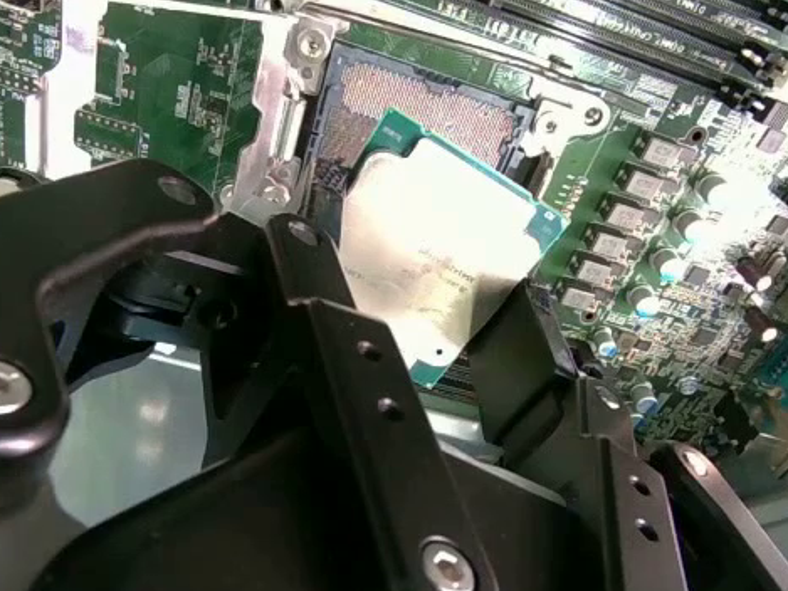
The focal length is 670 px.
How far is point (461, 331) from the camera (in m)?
0.163
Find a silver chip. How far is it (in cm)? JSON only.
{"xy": [437, 256], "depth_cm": 15.0}
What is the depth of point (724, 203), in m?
0.201
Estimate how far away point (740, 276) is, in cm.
22.5
